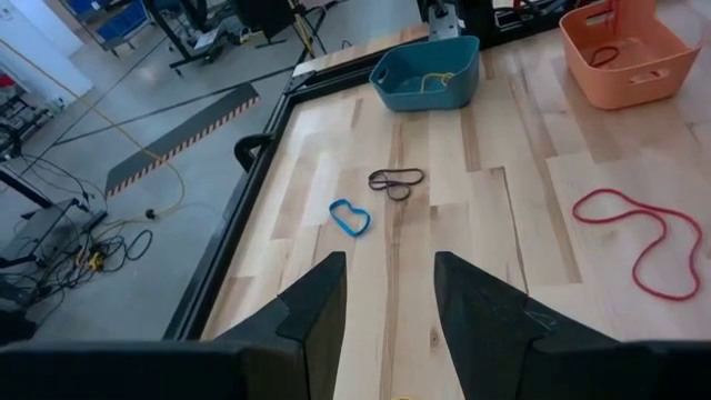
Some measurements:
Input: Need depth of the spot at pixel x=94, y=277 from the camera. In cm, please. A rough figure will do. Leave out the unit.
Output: 215
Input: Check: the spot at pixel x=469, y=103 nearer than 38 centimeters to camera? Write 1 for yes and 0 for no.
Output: 0
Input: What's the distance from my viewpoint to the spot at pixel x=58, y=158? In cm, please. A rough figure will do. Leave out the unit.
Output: 384
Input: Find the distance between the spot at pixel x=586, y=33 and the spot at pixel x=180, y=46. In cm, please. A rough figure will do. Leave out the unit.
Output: 454
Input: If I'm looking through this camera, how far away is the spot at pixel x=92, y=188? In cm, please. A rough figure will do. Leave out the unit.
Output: 302
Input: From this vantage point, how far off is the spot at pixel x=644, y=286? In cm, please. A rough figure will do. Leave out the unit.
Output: 28
